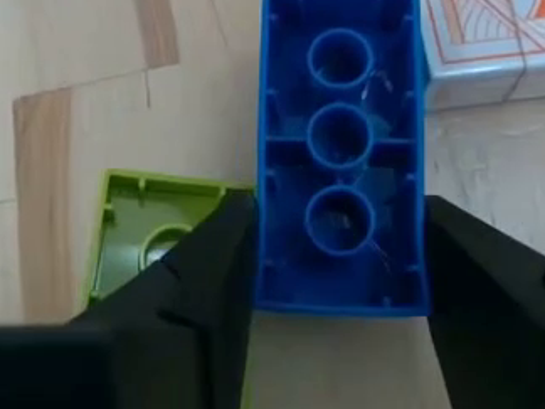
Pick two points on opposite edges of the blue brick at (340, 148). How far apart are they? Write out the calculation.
Physical size ~ 2.9 cm
Edges: (259, 148), (423, 148)
Size in pixels = 423 - 259 = 164 px
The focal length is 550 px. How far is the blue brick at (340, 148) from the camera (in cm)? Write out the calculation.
Depth = focal length * physical size / size in pixels = 550 * 2.9 / 164 = 9.7 cm
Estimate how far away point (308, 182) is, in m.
0.103
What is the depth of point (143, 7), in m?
0.146
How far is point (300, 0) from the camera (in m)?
0.108
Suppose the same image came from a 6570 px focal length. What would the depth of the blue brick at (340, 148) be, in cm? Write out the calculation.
Depth = focal length * physical size / size in pixels = 6570 * 2.9 / 164 = 116.2 cm
